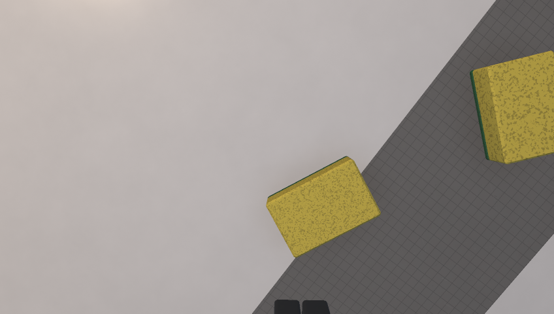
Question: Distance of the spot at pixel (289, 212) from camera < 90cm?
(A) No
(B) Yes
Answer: (B) Yes

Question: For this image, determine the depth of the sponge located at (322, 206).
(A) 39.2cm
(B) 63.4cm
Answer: (A) 39.2cm

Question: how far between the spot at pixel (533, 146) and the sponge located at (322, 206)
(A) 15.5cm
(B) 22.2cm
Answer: (B) 22.2cm

